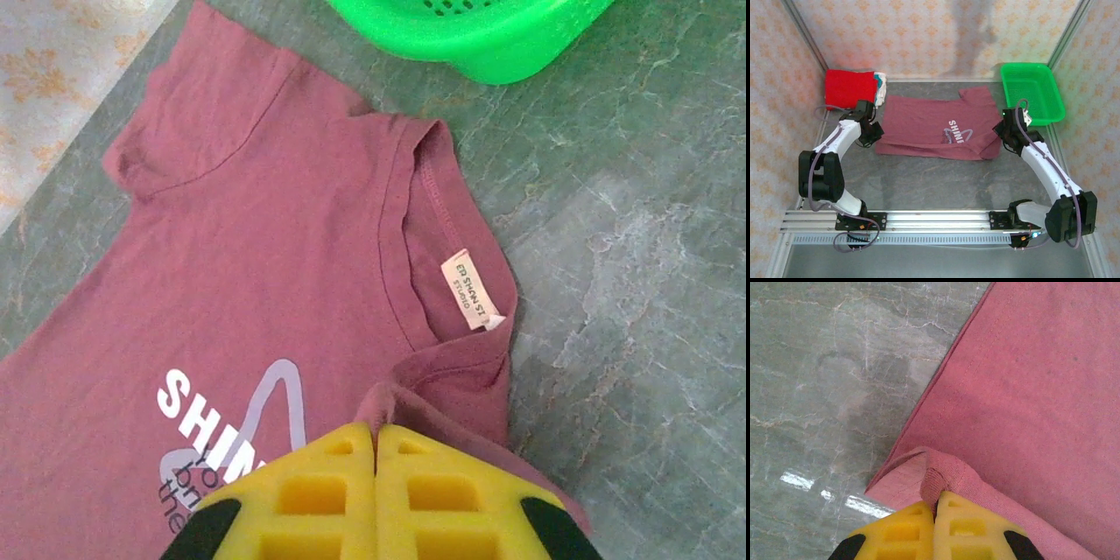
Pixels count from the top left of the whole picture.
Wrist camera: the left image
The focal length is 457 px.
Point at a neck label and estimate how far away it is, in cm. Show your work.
Position in the image: (472, 287)
Edges: (451, 258), (491, 329)
Span in the image = √((491 − 451)² + (329 − 258)²) = 81 px
Physical span ≈ 4.5 cm
Depth = focal length × physical span ÷ span in the image = 457 × 4.5 ÷ 81 = 25.4 cm
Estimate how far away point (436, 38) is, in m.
0.17
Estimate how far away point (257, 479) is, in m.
0.07
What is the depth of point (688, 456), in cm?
19.7
